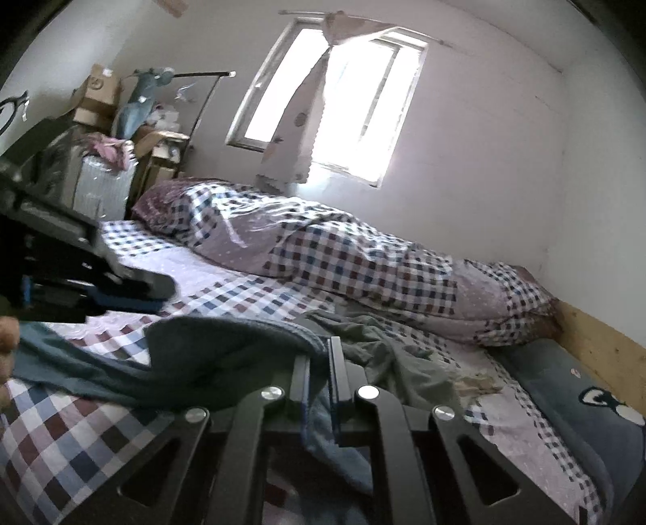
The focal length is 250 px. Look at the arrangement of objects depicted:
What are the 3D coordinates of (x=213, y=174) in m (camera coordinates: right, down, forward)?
(-0.646, -0.650, 1.334)

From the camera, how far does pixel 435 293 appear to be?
30.55 inches

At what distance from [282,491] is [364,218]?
1.24m

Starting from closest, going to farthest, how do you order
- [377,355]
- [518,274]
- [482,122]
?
[377,355]
[518,274]
[482,122]

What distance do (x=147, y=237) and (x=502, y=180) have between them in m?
1.73

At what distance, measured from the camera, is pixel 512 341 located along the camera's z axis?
77.1 centimetres

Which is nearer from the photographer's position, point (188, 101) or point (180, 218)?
point (180, 218)

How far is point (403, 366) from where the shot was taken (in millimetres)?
359

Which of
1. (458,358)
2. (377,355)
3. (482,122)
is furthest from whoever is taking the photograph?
(482,122)

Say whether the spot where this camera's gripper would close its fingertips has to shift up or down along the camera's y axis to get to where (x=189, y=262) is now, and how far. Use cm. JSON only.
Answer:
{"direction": "up", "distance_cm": 8.9}

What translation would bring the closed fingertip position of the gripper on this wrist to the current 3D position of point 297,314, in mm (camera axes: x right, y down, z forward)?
(-51, 44, 459)

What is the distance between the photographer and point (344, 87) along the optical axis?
1186 millimetres

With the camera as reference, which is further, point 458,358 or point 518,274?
point 518,274

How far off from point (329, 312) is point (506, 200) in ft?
4.16

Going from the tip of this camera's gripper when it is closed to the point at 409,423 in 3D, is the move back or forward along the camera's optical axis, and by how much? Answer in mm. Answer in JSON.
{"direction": "back", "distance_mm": 65}

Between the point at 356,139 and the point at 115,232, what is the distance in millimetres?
1289

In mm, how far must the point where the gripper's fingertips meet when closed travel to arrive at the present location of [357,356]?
328

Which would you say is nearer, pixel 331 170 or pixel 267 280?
pixel 267 280

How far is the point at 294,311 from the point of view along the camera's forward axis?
60.1 cm

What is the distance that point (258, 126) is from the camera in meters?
1.30

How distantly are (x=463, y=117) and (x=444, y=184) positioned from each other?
1.550 feet

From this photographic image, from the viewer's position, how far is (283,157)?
3.807ft

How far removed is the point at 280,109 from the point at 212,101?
1.630ft

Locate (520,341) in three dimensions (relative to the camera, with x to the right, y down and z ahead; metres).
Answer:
(0.845, 0.256, 0.762)

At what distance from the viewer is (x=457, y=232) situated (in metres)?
1.18

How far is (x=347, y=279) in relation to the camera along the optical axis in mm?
783

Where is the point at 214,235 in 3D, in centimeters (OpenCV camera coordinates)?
(-34.1, -14.8, 75.9)
